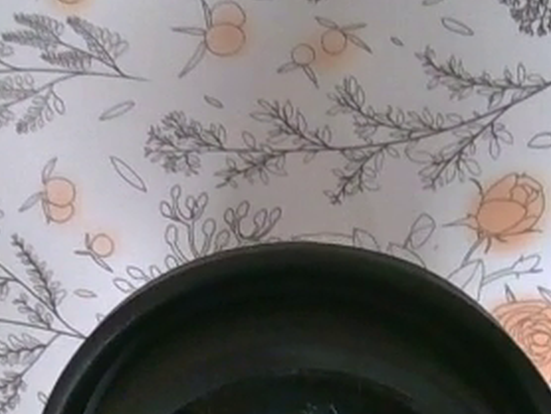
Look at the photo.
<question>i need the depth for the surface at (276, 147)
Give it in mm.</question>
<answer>225 mm</answer>
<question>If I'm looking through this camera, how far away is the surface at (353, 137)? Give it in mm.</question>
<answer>224 mm</answer>
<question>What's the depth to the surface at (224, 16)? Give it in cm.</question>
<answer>22.2 cm</answer>
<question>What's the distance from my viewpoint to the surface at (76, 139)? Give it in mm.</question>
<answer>227 mm</answer>
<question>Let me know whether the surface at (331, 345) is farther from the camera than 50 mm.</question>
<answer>Yes</answer>
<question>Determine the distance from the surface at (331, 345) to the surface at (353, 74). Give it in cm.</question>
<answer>12.3 cm</answer>
